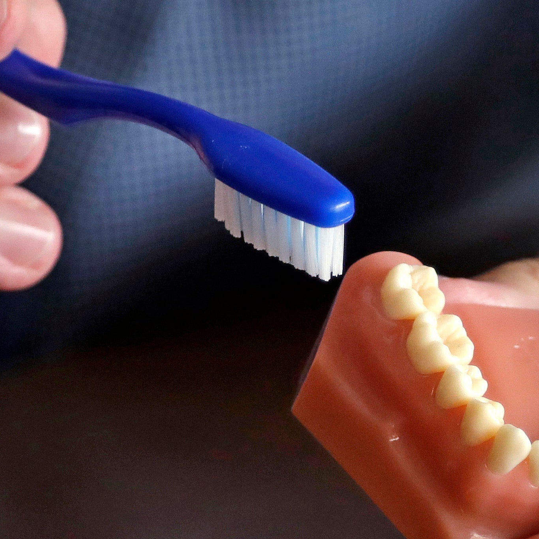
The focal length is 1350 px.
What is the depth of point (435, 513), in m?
0.235
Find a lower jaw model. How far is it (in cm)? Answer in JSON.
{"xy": [494, 405], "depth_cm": 23.6}
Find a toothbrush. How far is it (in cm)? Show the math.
Location: (224, 146)
Edge pixels: (10, 55), (342, 233)
Apparent size = √((342 − 10)² + (233 − 55)²) = 377 px
True size ≈ 6.7 cm
Depth = focal length × true size / apparent size = 1350 × 6.7 / 377 = 24.0 cm
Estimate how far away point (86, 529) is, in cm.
29.3
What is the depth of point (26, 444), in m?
0.322
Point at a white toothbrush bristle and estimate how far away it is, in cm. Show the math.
Location: (281, 234)
Edge pixels: (214, 201), (342, 264)
Apparent size = √((342 − 214)² + (264 − 201)²) = 143 px
True size ≈ 2.6 cm
Depth = focal length × true size / apparent size = 1350 × 2.6 / 143 = 24.5 cm
